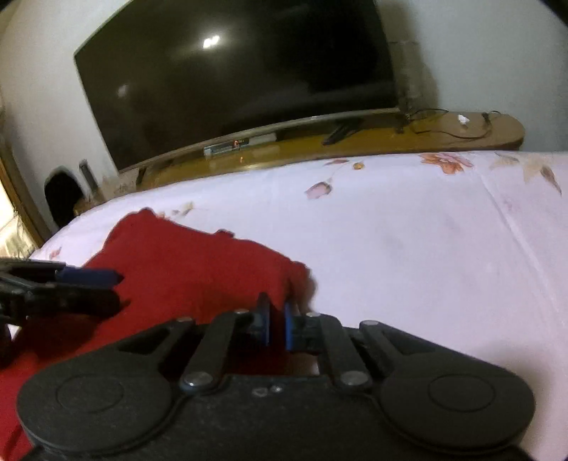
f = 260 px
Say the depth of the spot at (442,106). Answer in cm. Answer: Approximately 76.1 cm
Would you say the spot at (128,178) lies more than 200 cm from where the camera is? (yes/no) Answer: No
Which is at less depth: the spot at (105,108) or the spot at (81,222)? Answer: The spot at (81,222)
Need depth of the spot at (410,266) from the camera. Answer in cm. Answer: Approximately 15.0 cm
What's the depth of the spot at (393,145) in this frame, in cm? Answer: Approximately 57.2 cm
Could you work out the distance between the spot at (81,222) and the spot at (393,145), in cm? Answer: Approximately 74.2 cm
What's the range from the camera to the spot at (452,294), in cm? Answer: Approximately 12.2 cm
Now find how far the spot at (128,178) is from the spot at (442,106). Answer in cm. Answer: Approximately 142.4 cm
